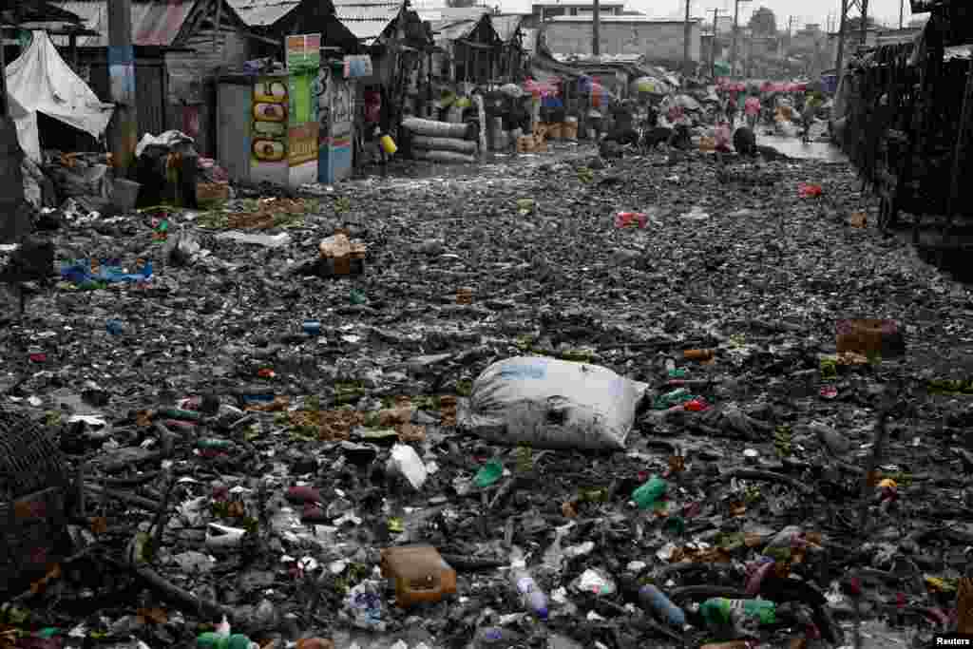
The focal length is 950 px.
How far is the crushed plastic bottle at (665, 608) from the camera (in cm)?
383.4
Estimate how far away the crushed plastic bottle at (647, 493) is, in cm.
487.5
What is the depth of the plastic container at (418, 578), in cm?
397.5
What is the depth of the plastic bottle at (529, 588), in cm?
397.1
